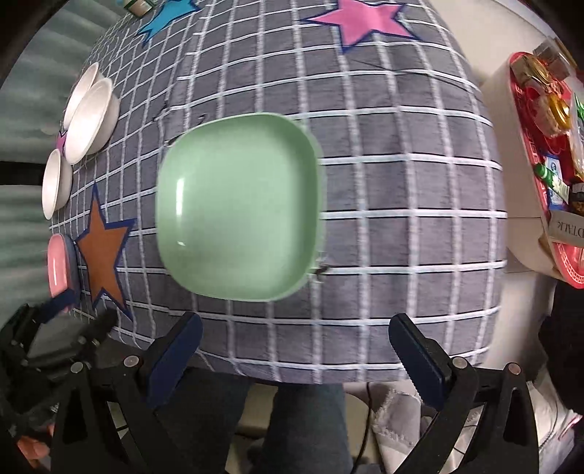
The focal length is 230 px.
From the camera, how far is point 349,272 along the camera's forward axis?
0.186 metres

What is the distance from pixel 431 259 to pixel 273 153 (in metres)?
0.170

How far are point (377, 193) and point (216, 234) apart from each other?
0.485ft

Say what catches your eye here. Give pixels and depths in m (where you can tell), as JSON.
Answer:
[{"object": "pink plate", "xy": [57, 264]}, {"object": "green square plate", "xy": [237, 204], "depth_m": 0.193}]

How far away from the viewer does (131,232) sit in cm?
21.3

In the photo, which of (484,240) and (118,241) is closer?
(484,240)

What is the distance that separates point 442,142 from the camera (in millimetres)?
159

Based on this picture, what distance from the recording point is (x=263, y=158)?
0.185 m

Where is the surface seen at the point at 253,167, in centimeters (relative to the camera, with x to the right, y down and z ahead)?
(-3.5, -7.0, 18.7)

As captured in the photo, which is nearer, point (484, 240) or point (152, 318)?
point (484, 240)

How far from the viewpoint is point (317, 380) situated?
20.2 cm

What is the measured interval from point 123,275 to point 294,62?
1.032ft

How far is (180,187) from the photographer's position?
0.194m

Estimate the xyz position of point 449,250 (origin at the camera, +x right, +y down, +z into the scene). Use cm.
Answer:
(14.5, 0.3, 17.1)

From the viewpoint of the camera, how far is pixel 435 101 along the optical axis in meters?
0.152

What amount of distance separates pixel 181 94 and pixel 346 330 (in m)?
0.300

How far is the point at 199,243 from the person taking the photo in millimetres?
201
